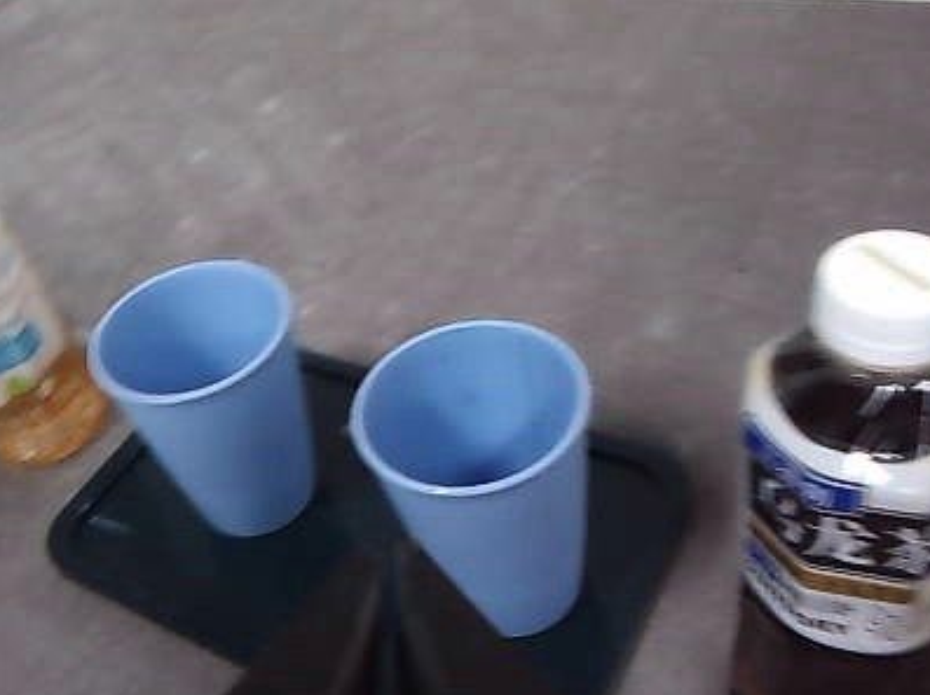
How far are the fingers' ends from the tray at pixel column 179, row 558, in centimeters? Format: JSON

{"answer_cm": 36.7}

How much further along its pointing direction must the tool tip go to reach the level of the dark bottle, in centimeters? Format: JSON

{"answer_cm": 11.9}

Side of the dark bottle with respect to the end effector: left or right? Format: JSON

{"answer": "right"}

